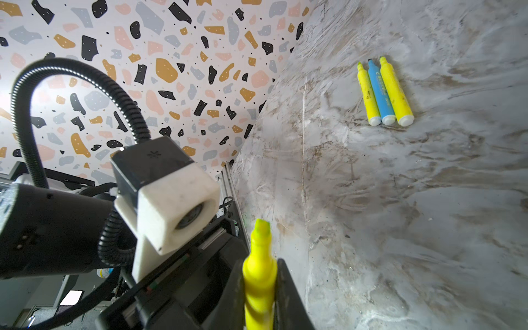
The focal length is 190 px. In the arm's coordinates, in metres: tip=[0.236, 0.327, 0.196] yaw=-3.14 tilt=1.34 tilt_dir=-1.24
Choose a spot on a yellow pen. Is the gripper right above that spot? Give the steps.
Yellow pen: at (398, 100)
Spot straight below the gripper: (410, 296)
Offset right in the image ≈ 0.086 m (as if seen from straight overhead; perspective puts the point's pixel left of the landing spot)
Offset up in the image ≈ 0.181 m
Image right, in the arm's axes = (cos(yaw), sin(yaw)) = (cos(-3.14), sin(-3.14)) = (-1.000, -0.002)
Image up, in the arm's axes = (-sin(yaw), cos(yaw)) = (0.002, -1.000)
Move = offset right × image right + offset up × image up = 0.086 × (-1.000, -0.002) + 0.181 × (0.002, -1.000) = (-0.086, -0.181) m
Goal = tip + move = (0.236, 0.327) + (-0.086, -0.181) = (0.150, 0.146) m
Length of the move = √((-0.086)² + (-0.181)²) = 0.200 m
Lined up (within 0.02 m)? 0.200 ≥ 0.02, so no
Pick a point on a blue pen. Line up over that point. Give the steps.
Blue pen: at (376, 80)
Spot straight below the gripper: (410, 296)
Offset right in the image ≈ 0.081 m (as if seen from straight overhead; perspective puts the point's pixel left of the landing spot)
Offset up in the image ≈ 0.234 m
Image right, in the arm's axes = (cos(yaw), sin(yaw)) = (cos(-3.14), sin(-3.14)) = (-1.000, -0.002)
Image up, in the arm's axes = (-sin(yaw), cos(yaw)) = (0.002, -1.000)
Move = offset right × image right + offset up × image up = 0.081 × (-1.000, -0.002) + 0.234 × (0.002, -1.000) = (-0.081, -0.234) m
Goal = tip + move = (0.236, 0.327) + (-0.081, -0.234) = (0.155, 0.093) m
Length of the move = √((-0.081)² + (-0.234)²) = 0.248 m
Lined up to begin with (within 0.02 m)? 0.248 ≥ 0.02, so no
